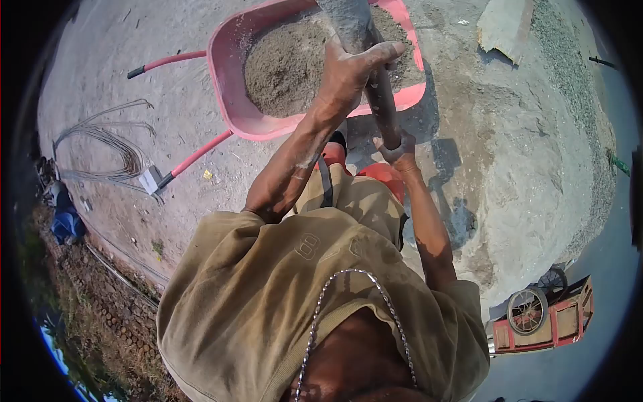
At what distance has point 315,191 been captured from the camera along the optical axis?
50.1 cm

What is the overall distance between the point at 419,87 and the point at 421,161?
21.50 inches

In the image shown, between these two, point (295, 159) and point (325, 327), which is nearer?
point (325, 327)

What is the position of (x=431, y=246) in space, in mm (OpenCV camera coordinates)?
(209, 98, 380)

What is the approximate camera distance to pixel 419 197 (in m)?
0.413

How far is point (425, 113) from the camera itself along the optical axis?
1.094 metres

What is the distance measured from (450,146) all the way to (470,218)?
1.539 feet

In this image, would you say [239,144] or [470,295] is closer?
[470,295]

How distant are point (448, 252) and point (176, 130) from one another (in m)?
1.610

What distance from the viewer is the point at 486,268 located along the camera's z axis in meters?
0.930

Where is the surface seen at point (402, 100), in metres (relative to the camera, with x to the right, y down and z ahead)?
(0.308, -0.415, 0.759)

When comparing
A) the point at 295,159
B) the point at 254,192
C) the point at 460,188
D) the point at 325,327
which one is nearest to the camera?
the point at 325,327

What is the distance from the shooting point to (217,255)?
179 mm

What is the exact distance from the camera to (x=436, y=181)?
3.820 feet

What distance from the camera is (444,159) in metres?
1.130

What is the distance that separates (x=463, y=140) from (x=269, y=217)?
1.296 metres

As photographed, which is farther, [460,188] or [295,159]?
[460,188]

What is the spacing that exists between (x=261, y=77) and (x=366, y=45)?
0.715 meters

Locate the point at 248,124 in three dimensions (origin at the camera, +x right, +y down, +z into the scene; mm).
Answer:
(-335, -306, 767)

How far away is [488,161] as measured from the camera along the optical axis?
3.554ft

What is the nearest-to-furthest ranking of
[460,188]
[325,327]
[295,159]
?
[325,327] < [295,159] < [460,188]

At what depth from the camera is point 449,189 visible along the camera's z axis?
1138mm

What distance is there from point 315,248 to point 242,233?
0.317ft
